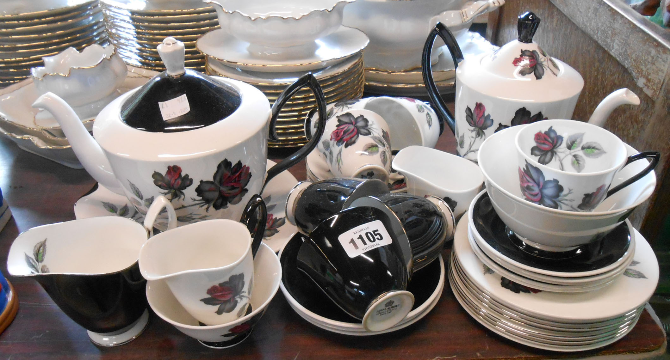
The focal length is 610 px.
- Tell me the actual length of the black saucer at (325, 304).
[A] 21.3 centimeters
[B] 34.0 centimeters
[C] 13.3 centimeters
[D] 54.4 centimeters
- [C] 13.3 centimeters
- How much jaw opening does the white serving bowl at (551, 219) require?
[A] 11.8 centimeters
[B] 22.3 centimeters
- [A] 11.8 centimeters
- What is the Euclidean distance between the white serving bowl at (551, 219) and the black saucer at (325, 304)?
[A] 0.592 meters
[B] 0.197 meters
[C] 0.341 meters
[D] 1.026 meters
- [B] 0.197 meters
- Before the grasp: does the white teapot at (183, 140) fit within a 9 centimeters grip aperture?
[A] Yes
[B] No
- [B] No
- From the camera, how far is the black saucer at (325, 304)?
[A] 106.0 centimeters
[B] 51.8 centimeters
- [B] 51.8 centimeters
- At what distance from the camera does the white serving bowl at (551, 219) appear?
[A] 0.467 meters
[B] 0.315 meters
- [A] 0.467 meters
